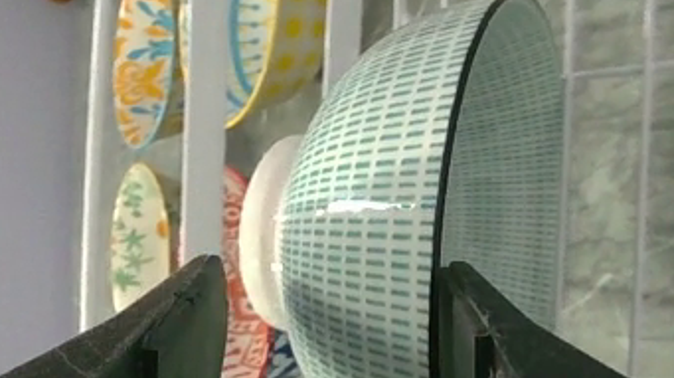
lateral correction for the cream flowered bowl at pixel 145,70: left
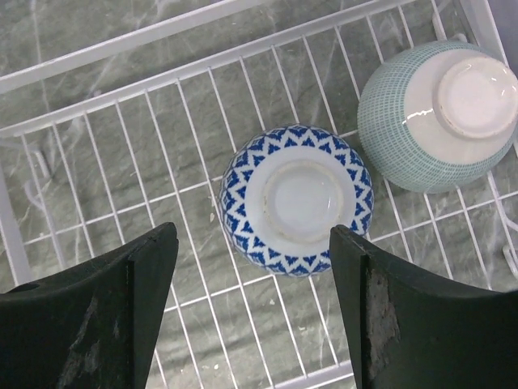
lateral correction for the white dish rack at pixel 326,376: right
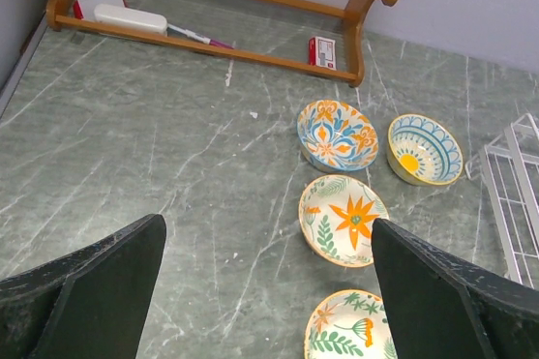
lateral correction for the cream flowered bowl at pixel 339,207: right
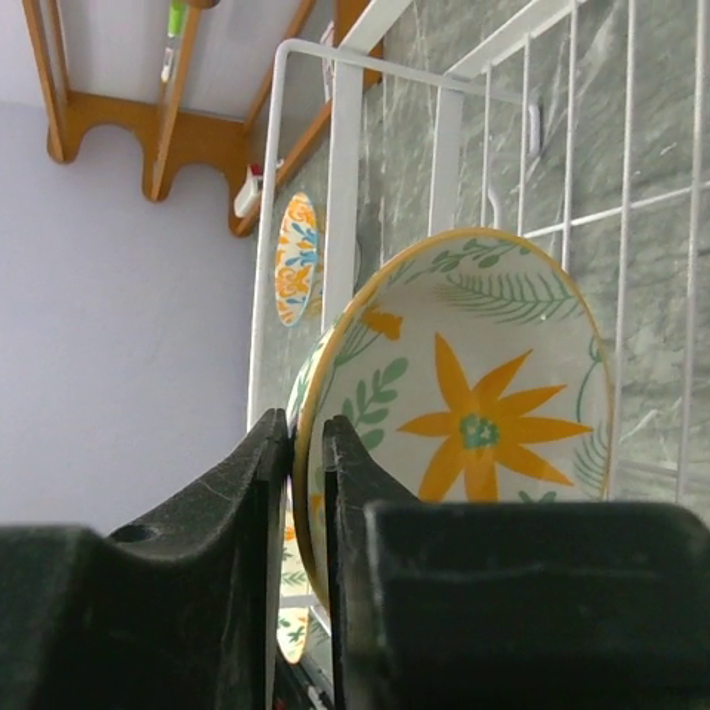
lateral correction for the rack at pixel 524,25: right
